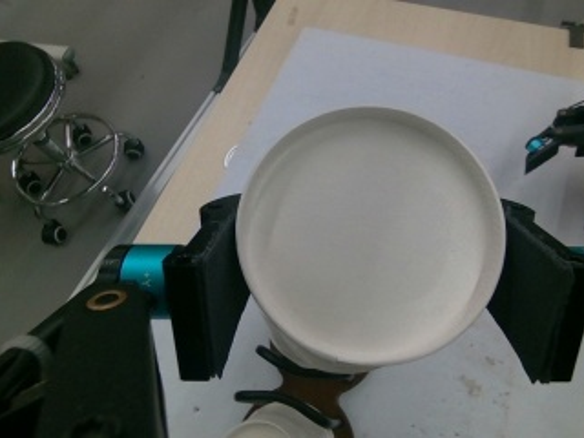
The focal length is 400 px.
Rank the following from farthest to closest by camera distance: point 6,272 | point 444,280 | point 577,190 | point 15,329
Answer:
point 6,272, point 15,329, point 577,190, point 444,280

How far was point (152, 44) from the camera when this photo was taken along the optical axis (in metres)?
1.589

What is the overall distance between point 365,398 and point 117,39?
171.9 cm

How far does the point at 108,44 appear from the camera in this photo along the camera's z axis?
162.3 cm

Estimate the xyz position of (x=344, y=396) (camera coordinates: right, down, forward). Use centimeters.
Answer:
(4.9, 16.7, 36.7)

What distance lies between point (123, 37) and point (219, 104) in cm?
133.4

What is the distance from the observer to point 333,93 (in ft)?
1.721

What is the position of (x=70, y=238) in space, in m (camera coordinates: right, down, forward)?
(-0.673, 0.059, 1.270)

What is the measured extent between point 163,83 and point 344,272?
1.575 meters

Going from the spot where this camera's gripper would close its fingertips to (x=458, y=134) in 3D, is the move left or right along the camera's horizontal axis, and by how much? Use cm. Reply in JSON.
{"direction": "right", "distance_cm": 18.6}

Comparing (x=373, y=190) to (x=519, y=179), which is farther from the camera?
(x=519, y=179)

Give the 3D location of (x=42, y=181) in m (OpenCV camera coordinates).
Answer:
(-0.779, -0.118, 1.315)

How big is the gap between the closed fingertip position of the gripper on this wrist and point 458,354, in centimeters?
31.5

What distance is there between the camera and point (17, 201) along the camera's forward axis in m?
1.364

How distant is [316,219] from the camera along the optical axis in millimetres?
84

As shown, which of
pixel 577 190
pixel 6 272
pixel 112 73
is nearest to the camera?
pixel 577 190

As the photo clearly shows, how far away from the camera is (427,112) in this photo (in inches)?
19.24

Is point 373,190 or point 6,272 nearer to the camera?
point 373,190

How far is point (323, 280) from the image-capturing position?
8.0 centimetres

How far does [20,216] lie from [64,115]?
35.0cm

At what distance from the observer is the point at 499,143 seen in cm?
45.6

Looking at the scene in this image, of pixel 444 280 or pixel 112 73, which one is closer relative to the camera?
pixel 444 280

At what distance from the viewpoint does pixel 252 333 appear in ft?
1.338

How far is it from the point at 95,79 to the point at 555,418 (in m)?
1.707

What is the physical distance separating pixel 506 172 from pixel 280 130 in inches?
10.99

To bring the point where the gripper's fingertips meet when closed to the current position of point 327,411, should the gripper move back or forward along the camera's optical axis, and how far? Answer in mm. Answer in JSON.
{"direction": "forward", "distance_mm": 242}

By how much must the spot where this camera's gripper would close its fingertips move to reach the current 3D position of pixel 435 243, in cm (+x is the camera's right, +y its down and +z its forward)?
(1.0, -0.2, -3.2)
